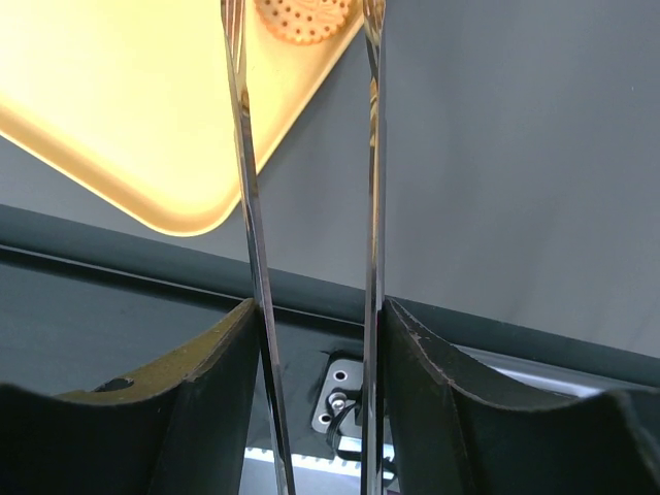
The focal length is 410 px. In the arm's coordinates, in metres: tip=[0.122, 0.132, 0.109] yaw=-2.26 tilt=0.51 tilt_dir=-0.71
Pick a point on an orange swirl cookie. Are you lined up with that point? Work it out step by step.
Orange swirl cookie: at (299, 21)
Where the gripper would land: (320, 223)
Offset right in the picture ≈ -0.010 m
Offset up in the picture ≈ 0.105 m
Picture right, in the arm's axes = (cos(yaw), sin(yaw)) = (cos(-2.26), sin(-2.26)) = (-0.636, -0.772)
Picture up, in the arm's axes = (-sin(yaw), cos(yaw)) = (0.772, -0.636)
Move = offset right × picture right + offset up × picture up = -0.010 × (-0.636, -0.772) + 0.105 × (0.772, -0.636) = (0.087, -0.059) m
Target = tip + move = (0.122, 0.132) + (0.087, -0.059) = (0.209, 0.073) m
Length of the move = √(0.087² + (-0.059)²) = 0.105 m
Lined up (within 0.02 m)? 0.105 ≥ 0.02, so no
